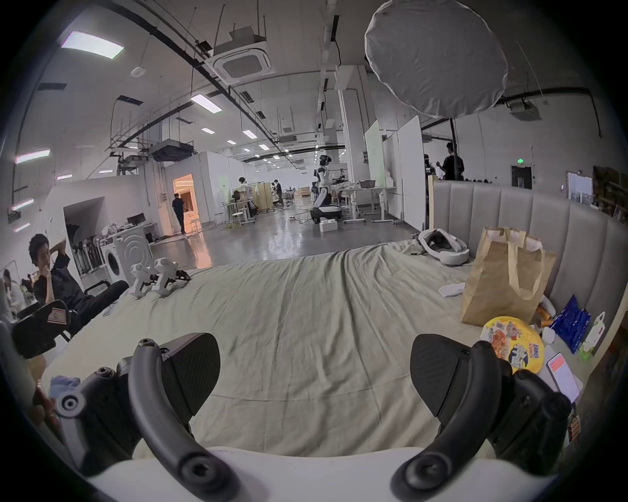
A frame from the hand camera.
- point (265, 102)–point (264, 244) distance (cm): 562
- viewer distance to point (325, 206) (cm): 417
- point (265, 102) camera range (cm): 518
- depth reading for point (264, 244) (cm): 335
